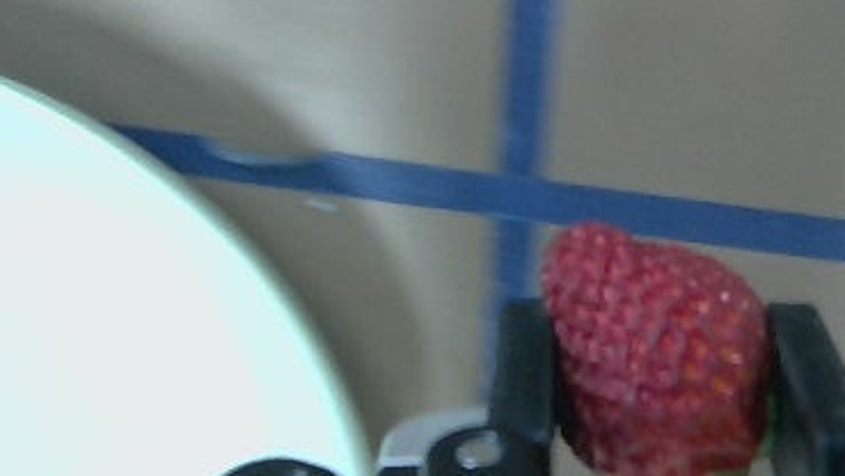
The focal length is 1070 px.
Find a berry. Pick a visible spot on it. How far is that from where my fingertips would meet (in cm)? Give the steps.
Where the fingertips would meet: at (663, 368), depth ≈ 15.9 cm
Berry: at (656, 323), depth ≈ 13.2 cm
Ahead = object depth - fingertip depth = 13.2 - 15.9 = -2.7 cm
Right of the fingertips ≈ -0.3 cm
Down from the fingertips ≈ -1.2 cm
Distance = √(ahead² + right² + down²) = √((-2.7)² + (-0.3)² + (-1.2)²) = 3.0 cm
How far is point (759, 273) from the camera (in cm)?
22.5
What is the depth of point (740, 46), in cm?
20.8
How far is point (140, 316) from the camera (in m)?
0.226
